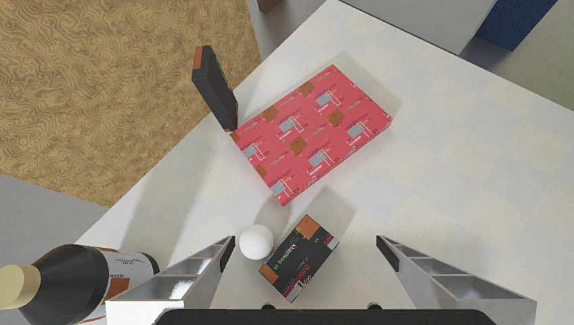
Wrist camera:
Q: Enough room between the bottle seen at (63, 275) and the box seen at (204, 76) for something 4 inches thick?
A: Yes.
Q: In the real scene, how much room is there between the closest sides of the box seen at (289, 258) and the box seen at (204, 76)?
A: About 6 inches.
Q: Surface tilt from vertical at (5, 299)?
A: About 90°.
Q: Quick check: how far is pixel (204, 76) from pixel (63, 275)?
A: About 9 inches.
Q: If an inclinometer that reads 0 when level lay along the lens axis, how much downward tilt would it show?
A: About 67°.
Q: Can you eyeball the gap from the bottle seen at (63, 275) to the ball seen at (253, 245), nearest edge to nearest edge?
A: About 4 inches.
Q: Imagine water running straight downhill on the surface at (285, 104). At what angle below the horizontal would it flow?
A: About 0°.
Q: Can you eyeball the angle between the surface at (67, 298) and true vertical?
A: About 36°.
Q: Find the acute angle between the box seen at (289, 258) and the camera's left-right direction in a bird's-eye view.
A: About 49°.
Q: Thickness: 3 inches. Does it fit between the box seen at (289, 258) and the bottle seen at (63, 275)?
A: Yes.
